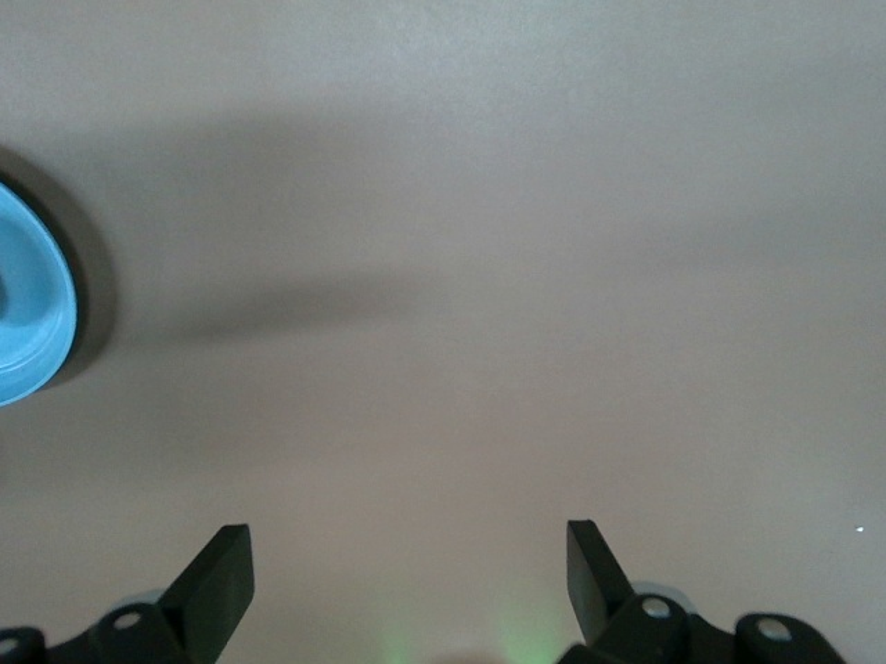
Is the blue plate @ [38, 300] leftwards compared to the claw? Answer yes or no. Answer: yes
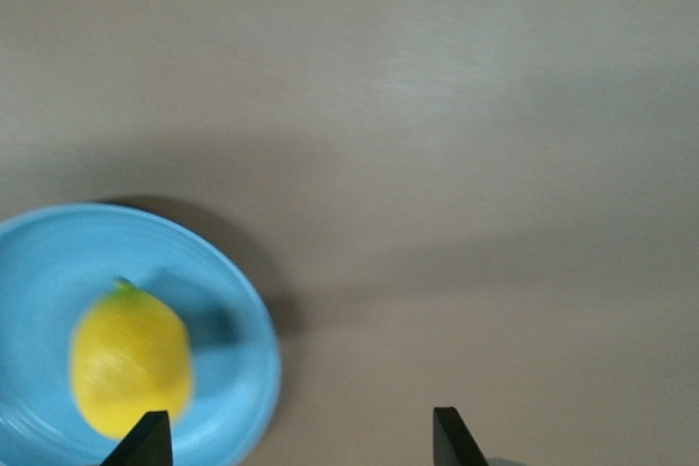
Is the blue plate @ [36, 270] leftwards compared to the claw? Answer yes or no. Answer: yes
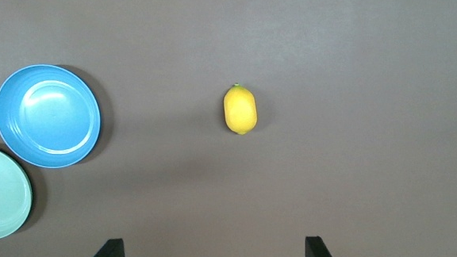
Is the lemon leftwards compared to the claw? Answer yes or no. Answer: no
